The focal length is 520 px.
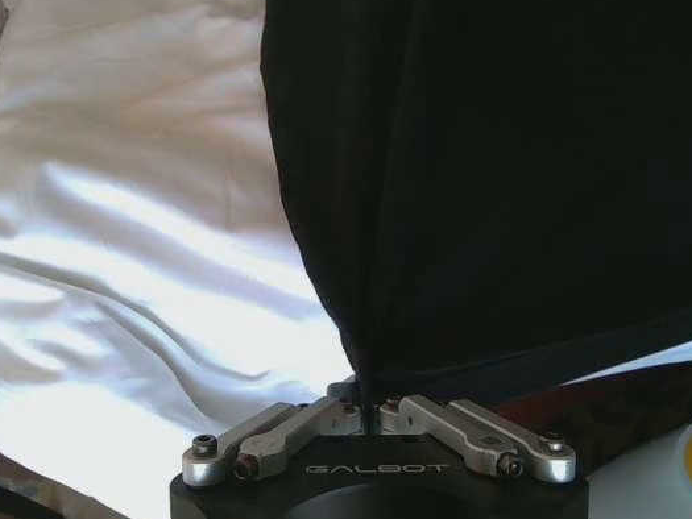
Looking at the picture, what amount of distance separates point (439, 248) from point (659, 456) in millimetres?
380

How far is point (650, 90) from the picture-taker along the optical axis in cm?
29.2

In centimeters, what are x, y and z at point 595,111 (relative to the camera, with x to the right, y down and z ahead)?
(13.8, -8.2, 29.2)

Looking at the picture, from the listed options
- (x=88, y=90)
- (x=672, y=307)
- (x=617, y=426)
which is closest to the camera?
(x=672, y=307)

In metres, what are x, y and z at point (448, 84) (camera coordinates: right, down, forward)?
(0.058, -0.099, 0.298)

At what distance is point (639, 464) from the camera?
0.488 m

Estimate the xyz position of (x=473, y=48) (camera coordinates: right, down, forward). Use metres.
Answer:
(0.074, -0.123, 0.306)

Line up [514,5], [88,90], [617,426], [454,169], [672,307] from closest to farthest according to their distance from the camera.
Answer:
[672,307] < [454,169] < [514,5] < [88,90] < [617,426]

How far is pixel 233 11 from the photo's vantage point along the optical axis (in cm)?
39.7

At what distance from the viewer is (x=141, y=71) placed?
37.6cm

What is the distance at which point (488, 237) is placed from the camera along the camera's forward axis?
0.854 feet

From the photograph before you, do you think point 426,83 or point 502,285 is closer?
point 502,285

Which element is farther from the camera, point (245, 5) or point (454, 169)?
point (245, 5)

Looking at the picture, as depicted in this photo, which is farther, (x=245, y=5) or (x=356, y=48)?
(x=245, y=5)

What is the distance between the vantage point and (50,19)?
0.447m

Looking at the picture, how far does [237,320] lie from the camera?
0.845 ft

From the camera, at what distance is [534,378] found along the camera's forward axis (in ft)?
0.774

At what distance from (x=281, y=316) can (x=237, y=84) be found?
0.171m

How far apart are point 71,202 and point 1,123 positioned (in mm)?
133

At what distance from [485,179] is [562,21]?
0.381 feet

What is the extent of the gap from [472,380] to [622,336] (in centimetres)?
7.4

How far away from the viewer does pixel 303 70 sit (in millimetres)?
328

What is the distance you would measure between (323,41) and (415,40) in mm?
63
